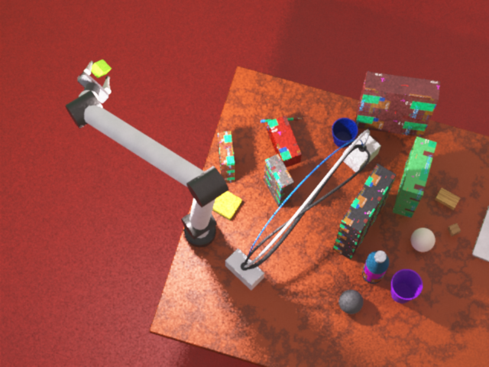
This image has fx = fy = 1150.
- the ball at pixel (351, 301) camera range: 3.10 meters
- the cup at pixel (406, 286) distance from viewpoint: 3.18 meters
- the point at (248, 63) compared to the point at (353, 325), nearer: The point at (353, 325)
